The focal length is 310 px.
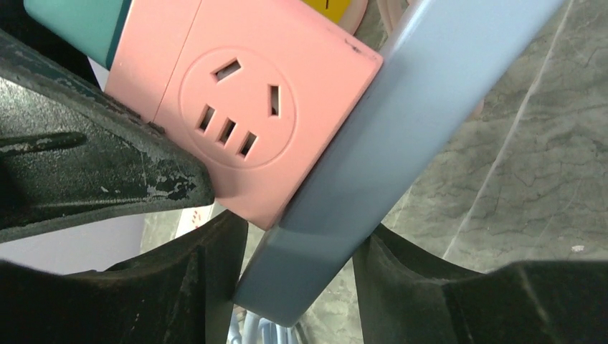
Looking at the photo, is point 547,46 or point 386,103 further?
point 547,46

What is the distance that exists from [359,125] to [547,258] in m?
0.132

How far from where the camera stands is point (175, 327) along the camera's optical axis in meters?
0.069

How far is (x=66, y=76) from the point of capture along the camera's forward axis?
76 millimetres

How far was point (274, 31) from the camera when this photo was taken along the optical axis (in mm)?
70

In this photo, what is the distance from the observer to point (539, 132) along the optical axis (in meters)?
0.158

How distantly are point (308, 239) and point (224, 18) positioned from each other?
6.8 cm

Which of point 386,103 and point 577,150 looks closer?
point 386,103

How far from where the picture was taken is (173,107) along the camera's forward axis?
79mm

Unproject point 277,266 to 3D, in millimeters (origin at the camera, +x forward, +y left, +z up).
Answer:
(108, 11, -33)

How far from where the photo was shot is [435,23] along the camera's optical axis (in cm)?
7.2

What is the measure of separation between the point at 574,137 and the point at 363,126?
0.129 metres

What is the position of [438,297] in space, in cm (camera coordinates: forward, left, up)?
(4.5, -1.9, -1.9)

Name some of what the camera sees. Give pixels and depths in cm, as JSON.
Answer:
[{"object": "pink cube", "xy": [251, 94], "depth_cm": 7.6}, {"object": "strip", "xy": [402, 122], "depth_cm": 8.2}]

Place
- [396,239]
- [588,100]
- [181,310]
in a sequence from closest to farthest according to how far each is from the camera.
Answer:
[181,310] → [396,239] → [588,100]

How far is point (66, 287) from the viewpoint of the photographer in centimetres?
4.2

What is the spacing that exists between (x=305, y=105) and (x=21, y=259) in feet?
2.418

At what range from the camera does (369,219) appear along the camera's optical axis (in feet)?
0.319
